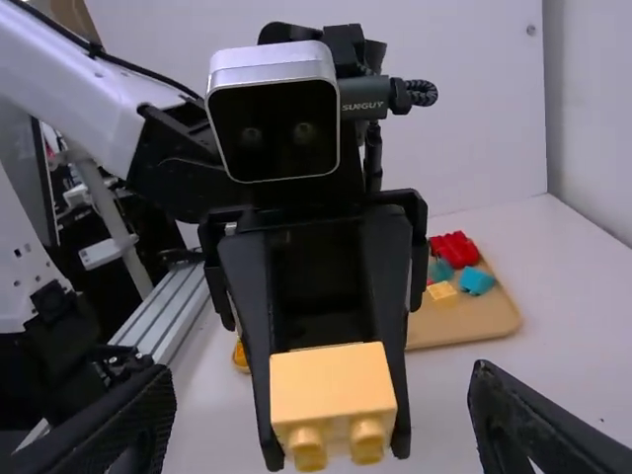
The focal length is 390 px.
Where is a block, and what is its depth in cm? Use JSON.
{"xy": [333, 396], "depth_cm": 9.7}
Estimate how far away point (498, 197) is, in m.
0.790
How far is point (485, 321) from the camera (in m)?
0.481
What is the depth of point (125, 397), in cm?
7.4
